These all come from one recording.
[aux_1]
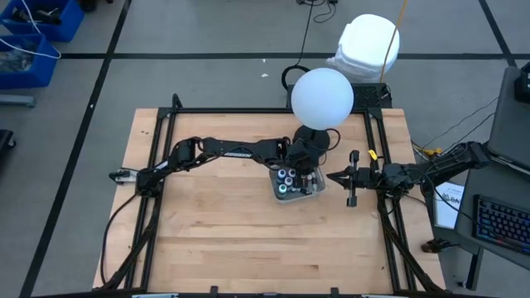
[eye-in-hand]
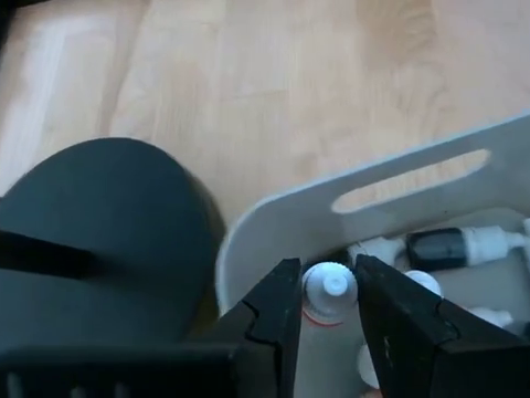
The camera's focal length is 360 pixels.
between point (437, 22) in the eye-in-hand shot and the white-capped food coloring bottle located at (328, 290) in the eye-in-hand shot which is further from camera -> Point (437, 22) in the eye-in-hand shot
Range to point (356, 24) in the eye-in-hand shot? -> ~229 mm
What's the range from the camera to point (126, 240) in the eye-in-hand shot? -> ~192 mm
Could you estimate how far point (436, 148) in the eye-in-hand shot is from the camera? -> ~104 mm
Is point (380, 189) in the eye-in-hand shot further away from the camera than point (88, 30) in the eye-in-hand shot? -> Nope
